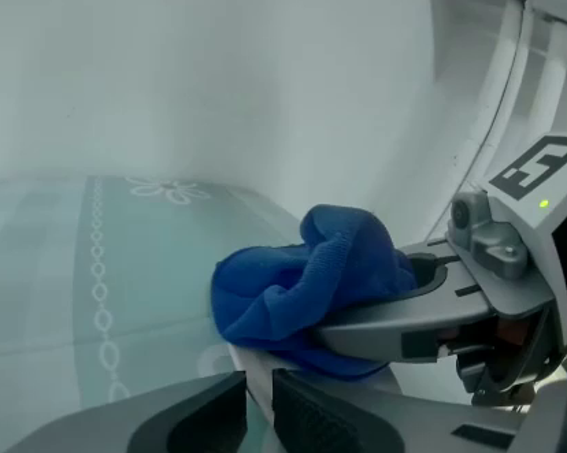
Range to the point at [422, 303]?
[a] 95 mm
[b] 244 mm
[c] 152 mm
a
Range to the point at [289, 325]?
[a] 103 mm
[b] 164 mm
a
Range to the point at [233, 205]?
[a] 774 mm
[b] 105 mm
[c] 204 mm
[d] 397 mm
d
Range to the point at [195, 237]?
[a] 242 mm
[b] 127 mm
a
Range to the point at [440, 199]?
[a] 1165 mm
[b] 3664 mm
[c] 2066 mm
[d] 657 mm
d
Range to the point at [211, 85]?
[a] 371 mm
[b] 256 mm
a
